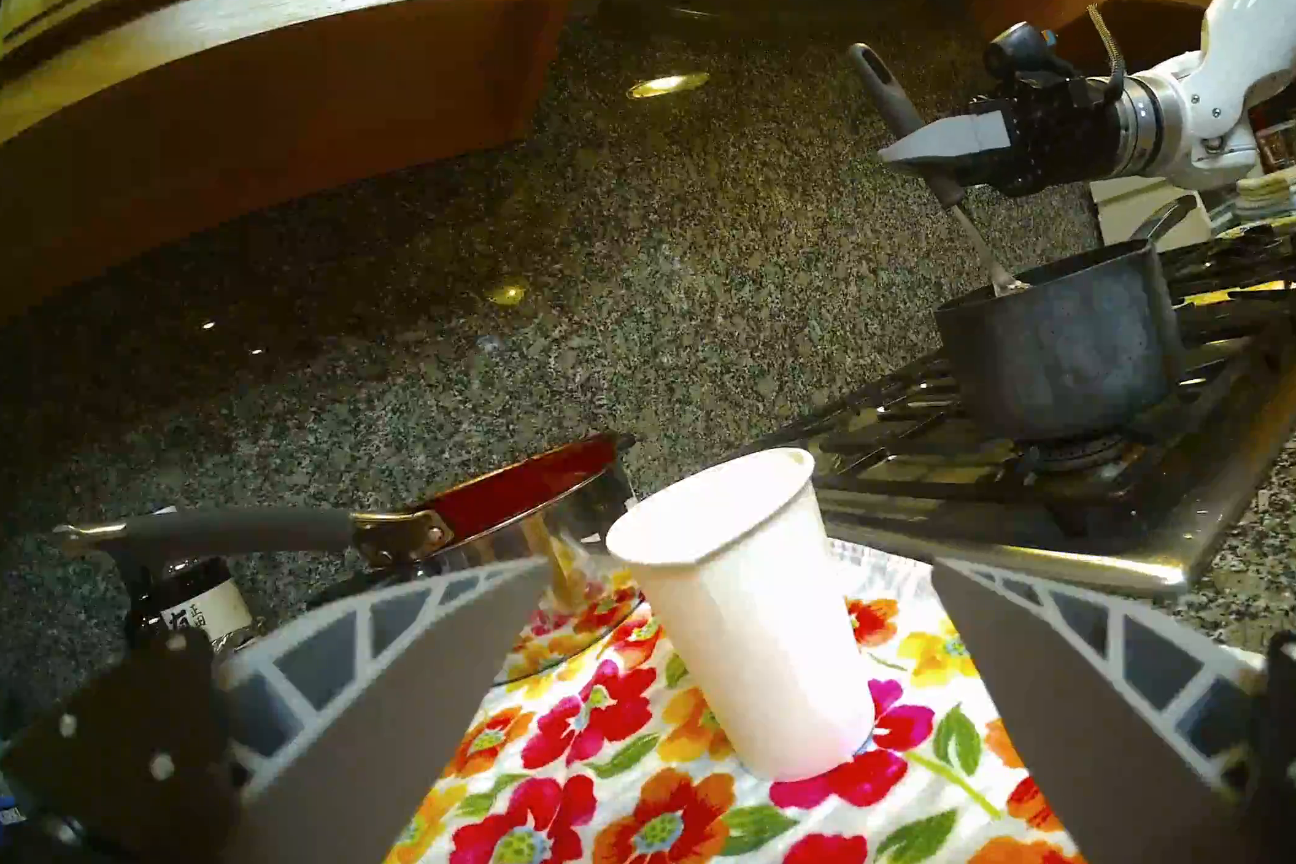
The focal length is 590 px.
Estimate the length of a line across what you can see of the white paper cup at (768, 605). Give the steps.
Physical size ≈ 12.8 cm
Edge pixels: (694, 475), (853, 753)
Size in the image = √((853 − 694)² + (753 − 475)²) = 320 px
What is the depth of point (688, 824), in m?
0.21
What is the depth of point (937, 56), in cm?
99.1
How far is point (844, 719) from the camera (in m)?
0.21
